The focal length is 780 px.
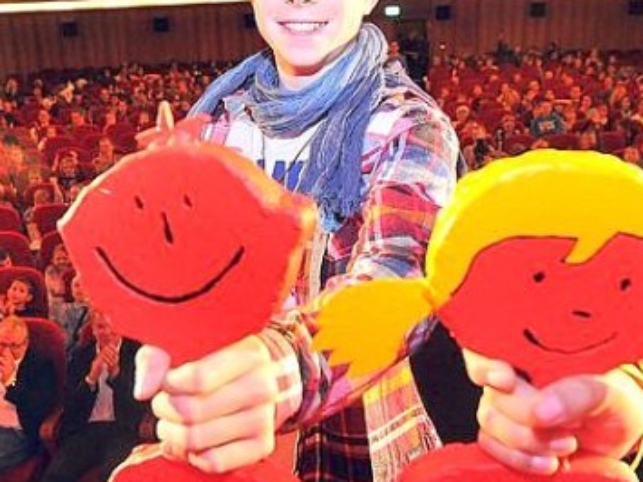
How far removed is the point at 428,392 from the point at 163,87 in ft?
35.6

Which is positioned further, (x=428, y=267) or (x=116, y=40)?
(x=116, y=40)

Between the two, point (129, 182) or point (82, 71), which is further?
point (82, 71)

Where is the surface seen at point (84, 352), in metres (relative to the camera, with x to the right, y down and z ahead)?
(-1.11, 0.52, 3.55)

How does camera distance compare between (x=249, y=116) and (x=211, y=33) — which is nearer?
(x=249, y=116)

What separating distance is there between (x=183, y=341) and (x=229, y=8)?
18.4 meters

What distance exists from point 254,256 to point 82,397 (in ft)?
9.81

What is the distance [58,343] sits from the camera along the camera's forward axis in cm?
354

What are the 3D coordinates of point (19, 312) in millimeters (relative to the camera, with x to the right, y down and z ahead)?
(-1615, 381, 4034)

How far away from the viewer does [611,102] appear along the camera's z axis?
9818 millimetres

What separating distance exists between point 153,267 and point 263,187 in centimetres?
12

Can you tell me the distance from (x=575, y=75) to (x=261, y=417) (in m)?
13.2

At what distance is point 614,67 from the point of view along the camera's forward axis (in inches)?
630

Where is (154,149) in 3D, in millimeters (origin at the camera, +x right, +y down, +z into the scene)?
(-149, -81, 680)

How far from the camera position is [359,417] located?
1.19 meters

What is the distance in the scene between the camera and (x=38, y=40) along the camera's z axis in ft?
58.6

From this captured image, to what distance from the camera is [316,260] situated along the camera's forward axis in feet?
3.44

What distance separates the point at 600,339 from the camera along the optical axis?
72 centimetres

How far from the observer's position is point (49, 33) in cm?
1787

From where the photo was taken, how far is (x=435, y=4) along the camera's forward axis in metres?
18.3

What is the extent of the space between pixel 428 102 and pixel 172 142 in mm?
494

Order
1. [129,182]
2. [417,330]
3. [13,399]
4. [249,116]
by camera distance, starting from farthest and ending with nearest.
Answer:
1. [13,399]
2. [249,116]
3. [417,330]
4. [129,182]

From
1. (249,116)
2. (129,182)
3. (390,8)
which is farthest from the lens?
(390,8)
